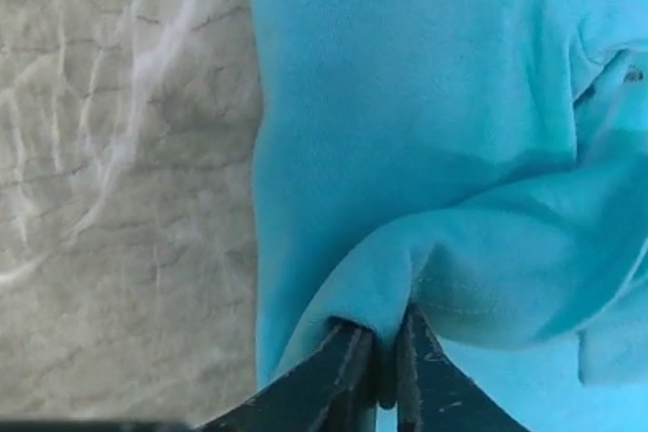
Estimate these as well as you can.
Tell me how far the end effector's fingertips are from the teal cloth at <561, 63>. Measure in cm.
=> Approximately 7.3 centimeters.
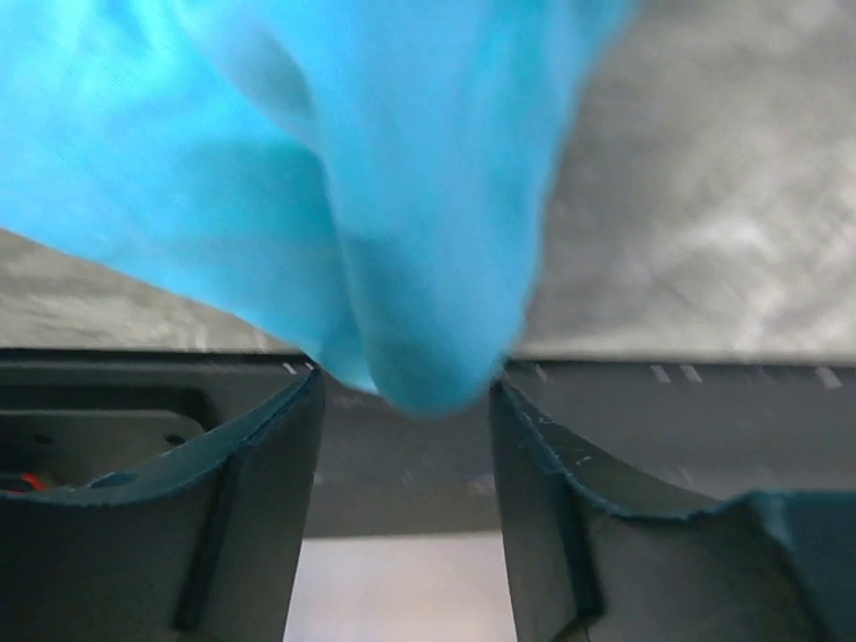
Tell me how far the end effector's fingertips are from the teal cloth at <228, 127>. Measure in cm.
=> Approximately 8.0 centimeters.
